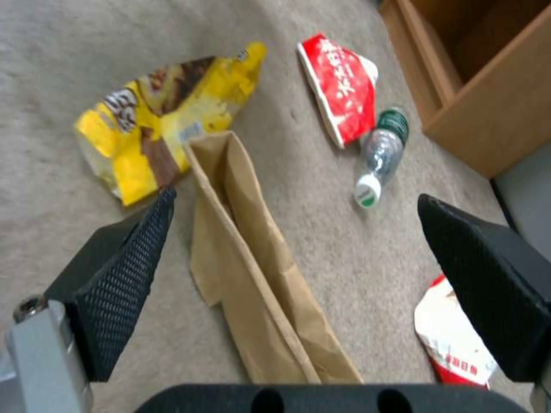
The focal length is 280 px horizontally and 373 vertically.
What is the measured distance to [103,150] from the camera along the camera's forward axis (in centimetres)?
22.3

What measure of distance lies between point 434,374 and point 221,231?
0.34 metres

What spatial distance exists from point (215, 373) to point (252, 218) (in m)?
0.10

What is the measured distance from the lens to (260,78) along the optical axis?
16.01 inches

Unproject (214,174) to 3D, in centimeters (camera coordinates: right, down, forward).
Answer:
(-5.8, -2.2, 26.0)

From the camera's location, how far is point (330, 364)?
23.2 centimetres

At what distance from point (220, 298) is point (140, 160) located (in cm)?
11.5

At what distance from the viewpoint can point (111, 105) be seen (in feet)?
0.74

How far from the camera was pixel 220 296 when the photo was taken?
0.25 metres

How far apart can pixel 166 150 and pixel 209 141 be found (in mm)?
48

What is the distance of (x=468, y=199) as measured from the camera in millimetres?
675

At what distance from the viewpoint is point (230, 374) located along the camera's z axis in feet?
0.79

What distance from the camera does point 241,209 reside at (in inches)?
10.10

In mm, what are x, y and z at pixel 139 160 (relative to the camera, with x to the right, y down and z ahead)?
(-120, -30, 243)

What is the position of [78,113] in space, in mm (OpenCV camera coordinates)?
(-179, -63, 250)

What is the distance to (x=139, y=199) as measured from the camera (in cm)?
24.1
